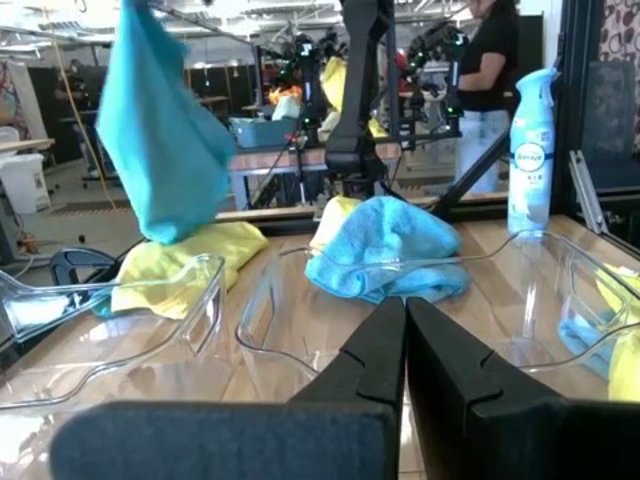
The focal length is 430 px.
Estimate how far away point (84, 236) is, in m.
3.213
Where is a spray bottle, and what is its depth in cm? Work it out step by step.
Location: (528, 148)
Edge pixels: (528, 236), (534, 72)
Apparent size = √((534 - 528)² + (236 - 72)²) = 164 px
Real size ≈ 23.1 cm
Distance = focal length · real size / apparent size = 430 · 23.1 / 164 = 60.6 cm
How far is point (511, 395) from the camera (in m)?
0.059
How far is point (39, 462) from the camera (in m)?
0.312
